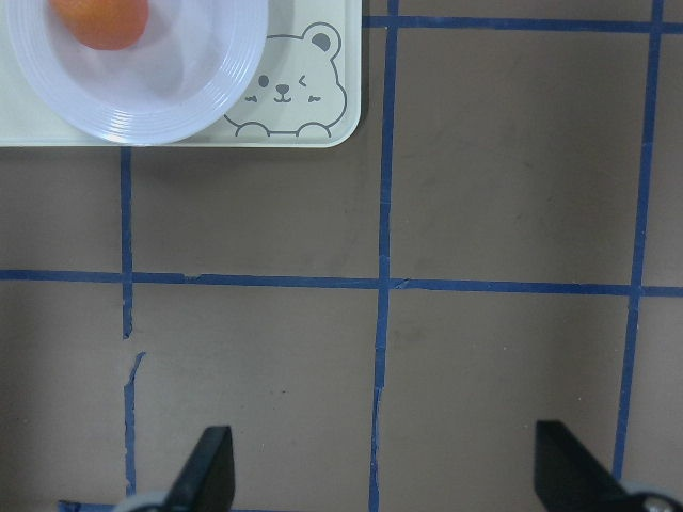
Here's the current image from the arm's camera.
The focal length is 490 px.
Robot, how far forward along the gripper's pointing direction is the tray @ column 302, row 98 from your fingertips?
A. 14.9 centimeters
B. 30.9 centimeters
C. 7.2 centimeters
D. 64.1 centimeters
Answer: B. 30.9 centimeters
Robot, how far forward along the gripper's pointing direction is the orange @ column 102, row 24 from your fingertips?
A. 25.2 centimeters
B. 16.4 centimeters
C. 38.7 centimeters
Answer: A. 25.2 centimeters
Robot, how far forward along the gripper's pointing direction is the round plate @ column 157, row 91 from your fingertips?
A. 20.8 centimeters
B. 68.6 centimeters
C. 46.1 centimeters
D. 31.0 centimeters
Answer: D. 31.0 centimeters
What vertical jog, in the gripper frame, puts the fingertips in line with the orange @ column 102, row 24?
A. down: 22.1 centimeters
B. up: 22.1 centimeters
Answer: B. up: 22.1 centimeters
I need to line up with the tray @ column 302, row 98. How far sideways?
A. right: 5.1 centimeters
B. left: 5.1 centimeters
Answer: B. left: 5.1 centimeters
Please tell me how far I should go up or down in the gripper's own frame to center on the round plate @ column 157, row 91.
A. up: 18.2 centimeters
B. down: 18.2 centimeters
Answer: A. up: 18.2 centimeters
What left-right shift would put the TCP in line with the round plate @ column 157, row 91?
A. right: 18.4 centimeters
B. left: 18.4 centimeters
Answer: B. left: 18.4 centimeters
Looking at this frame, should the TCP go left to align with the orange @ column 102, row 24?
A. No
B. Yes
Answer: B. Yes
